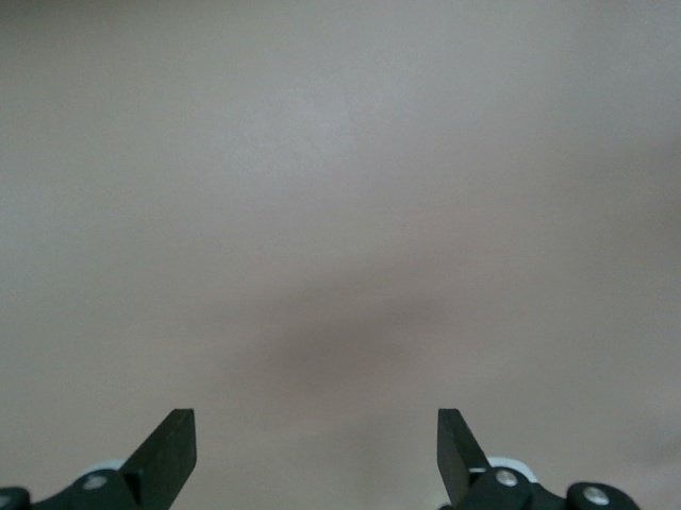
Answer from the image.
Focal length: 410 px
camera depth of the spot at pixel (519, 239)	0.59 metres
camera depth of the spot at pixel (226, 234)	0.57 metres
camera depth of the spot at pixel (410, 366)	0.62 metres
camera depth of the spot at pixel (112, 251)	0.57 metres
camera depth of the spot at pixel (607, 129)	0.57 metres
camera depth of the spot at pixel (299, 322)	0.60 metres
